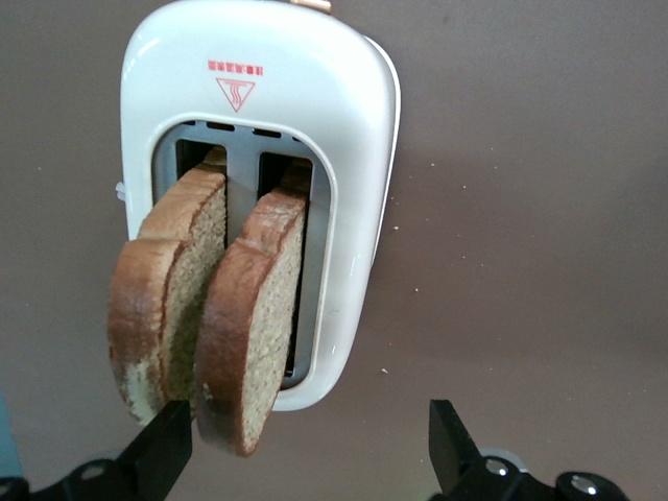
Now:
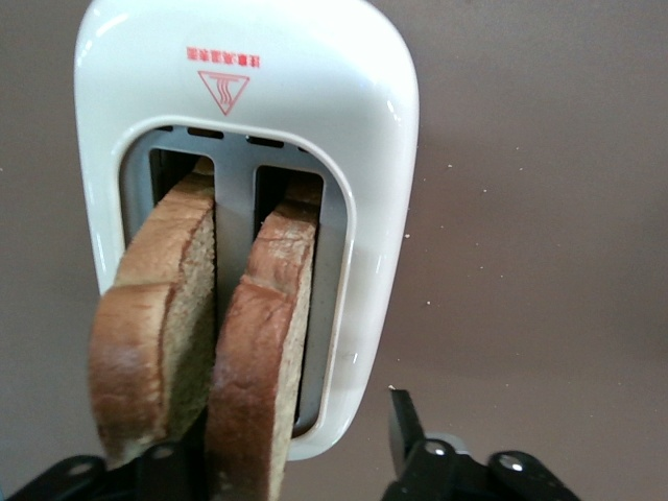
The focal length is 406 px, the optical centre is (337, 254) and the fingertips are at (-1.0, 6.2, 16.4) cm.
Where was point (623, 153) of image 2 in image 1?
[589, 153]
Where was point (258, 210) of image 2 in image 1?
[260, 191]
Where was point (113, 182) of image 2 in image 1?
[146, 166]
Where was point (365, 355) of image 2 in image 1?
[348, 320]
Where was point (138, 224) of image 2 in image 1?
[160, 198]
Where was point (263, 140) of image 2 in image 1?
[265, 131]
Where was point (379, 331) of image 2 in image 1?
[359, 299]
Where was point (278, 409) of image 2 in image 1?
[254, 342]
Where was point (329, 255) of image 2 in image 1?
[316, 229]
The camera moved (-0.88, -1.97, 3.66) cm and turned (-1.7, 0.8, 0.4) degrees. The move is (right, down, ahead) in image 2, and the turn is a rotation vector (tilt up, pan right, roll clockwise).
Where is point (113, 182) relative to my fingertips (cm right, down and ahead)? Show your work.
Match in image 1: (146, 166)
Lens distortion: small
With the camera's turn undone = (146, 166) rotated by (1.7, -0.8, -0.4) degrees = (137, 154)
Shift in y = 154 - 182 = -28 px
Pixels from centre = 154 - 254 = -100 px
Depth = (focal length * move down - pixels from centre * move ahead) / shift = (406 * (-1.97) - (-100) * 3.66) / (-28) = (-799.82 - (-366)) / (-28) = -433.82 / (-28) = 15.5 cm
Right of the camera ≈ -8.7 cm
Down from the camera ≈ -2.8 cm
From the fingertips = (right, down, depth) - fingertips = (-8.7, -2.8, 15.5) - (-1.0, 6.2, 16.4) = (-7.7, -9.0, -0.9) cm
Between the fingers? no
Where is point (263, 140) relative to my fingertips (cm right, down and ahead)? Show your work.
Match in image 1: (265, 131)
Lens distortion: small
With the camera's turn undone = (265, 131) rotated by (1.7, -0.8, -0.4) degrees = (258, 118)
Shift in y = 118 - 140 = -22 px
Pixels from centre = 118 - 254 = -136 px
Depth = (focal length * move down - pixels from centre * move ahead) / shift = (406 * (-1.97) - (-136) * 3.66) / (-22) = (-799.82 - (-497.76)) / (-22) = -302.06 / (-22) = 13.7 cm
Right of the camera = (x - centre x) * depth / focal length = (263 - 337) * 13.7 / 406 = -2.5 cm
Down from the camera = (y - centre y) * depth / focal length = (140 - 254) * 13.7 / 406 = -3.8 cm
From the fingertips = (right, down, depth) - fingertips = (-2.5, -3.8, 13.7) - (-1.0, 6.2, 16.4) = (-1.5, -10.0, -2.7) cm
Between the fingers? no
